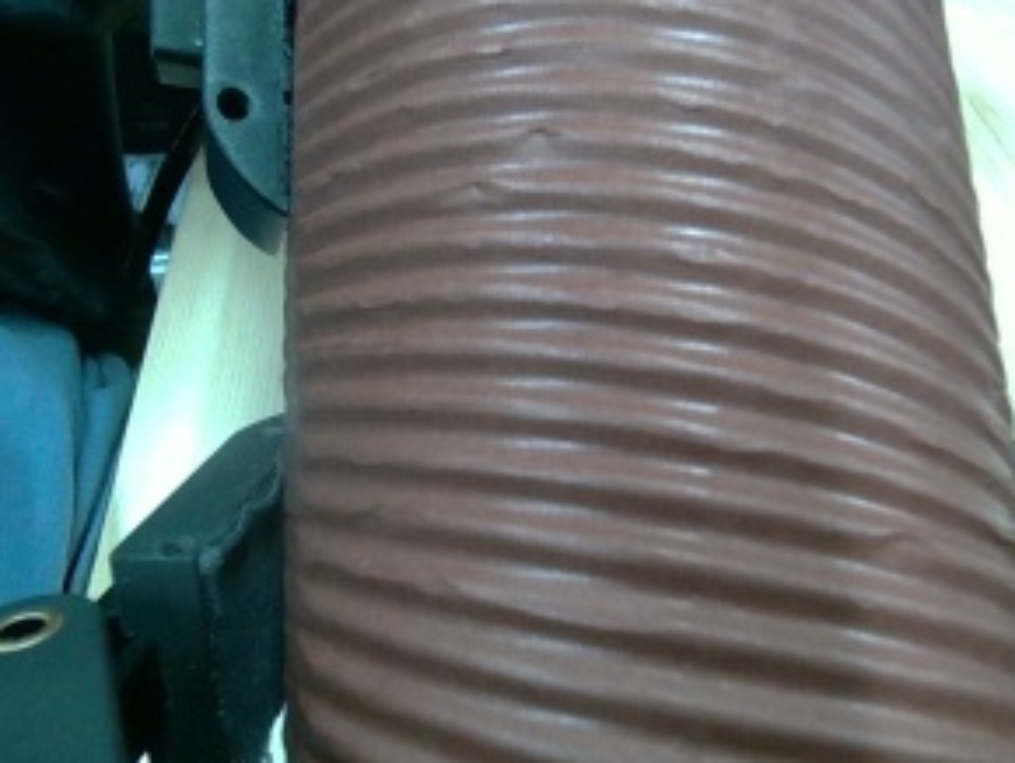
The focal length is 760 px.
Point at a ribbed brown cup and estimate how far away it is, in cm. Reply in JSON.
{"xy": [666, 614], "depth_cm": 5.0}
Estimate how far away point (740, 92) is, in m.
0.06
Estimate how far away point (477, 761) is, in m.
0.05
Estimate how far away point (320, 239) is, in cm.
6.9
